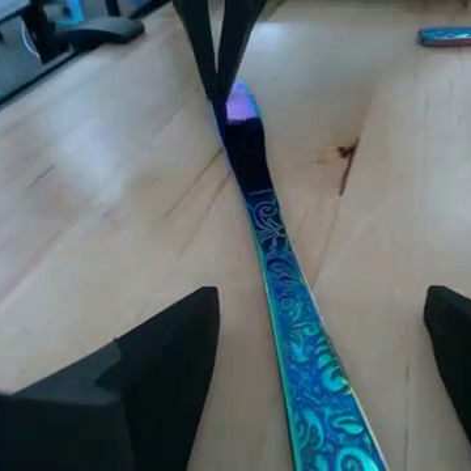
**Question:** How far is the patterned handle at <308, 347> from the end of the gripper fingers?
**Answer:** 1.9 centimeters

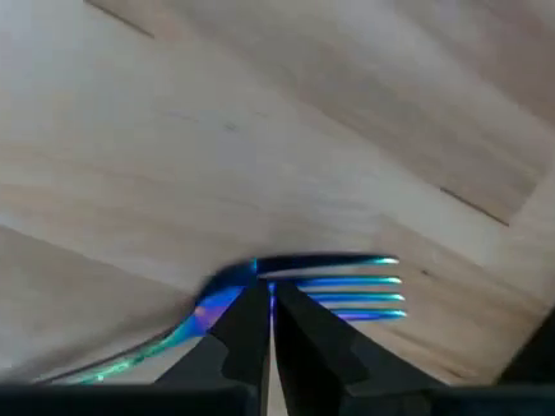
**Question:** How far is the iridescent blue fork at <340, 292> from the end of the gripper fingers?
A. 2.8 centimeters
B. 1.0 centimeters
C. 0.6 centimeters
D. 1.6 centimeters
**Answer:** A

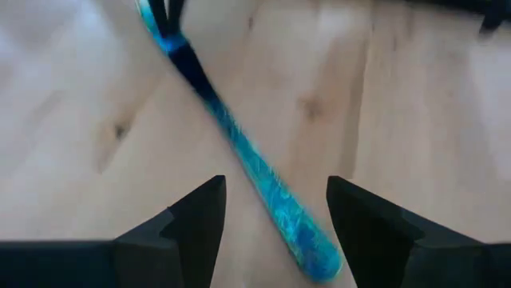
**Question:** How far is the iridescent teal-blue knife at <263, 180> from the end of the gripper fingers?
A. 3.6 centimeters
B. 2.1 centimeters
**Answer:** A

